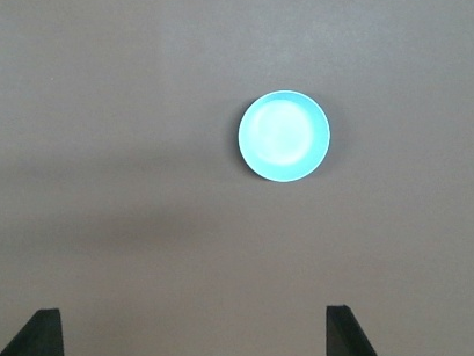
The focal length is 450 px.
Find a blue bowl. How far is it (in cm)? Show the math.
Location: (284, 126)
Opposite edges: (239, 136), (329, 136)
Span in pixels = 329 - 239 = 90 px
Real span: about 12.3 cm
Distance from the camera = focal length * real span / span in pixels = 450 * 12.3 / 90 = 61.5 cm
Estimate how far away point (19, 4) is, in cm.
61.2
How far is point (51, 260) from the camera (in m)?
0.659
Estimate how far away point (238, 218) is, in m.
0.655
